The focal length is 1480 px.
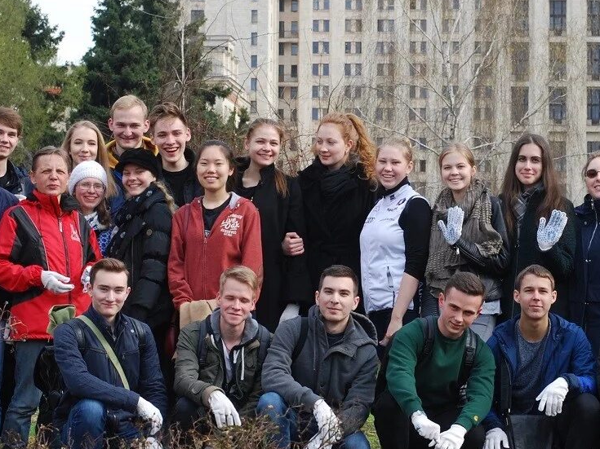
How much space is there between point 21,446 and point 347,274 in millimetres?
2244

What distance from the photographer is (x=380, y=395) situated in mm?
8282

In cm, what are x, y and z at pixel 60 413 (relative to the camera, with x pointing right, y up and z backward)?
(-128, -101, -803)

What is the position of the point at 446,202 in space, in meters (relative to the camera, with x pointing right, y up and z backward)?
(0.94, 0.14, -9.52)

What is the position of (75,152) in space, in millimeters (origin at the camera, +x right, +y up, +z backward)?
(-1463, 470, -9774)

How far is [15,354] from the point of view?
28.8 feet

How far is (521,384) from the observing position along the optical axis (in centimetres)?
856

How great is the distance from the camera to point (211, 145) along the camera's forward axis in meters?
9.13

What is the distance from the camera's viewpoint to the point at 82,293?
8.91 meters

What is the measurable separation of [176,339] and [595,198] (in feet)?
8.99

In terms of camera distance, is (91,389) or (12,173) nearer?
(91,389)

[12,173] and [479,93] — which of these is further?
[479,93]

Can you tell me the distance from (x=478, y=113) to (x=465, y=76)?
3392 mm

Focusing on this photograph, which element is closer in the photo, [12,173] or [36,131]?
[12,173]

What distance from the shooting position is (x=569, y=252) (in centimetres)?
914

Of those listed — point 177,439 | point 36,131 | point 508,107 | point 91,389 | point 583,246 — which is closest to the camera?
point 177,439

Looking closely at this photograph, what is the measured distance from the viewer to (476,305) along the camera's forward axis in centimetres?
834

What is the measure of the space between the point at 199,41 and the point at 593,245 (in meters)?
36.0

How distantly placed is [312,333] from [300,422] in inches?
22.9

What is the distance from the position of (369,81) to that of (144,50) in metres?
32.5

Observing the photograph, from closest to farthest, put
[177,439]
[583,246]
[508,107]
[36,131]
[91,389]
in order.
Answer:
[177,439] < [91,389] < [583,246] < [36,131] < [508,107]

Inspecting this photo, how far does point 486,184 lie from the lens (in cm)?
962

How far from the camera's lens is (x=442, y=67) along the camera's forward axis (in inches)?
2724
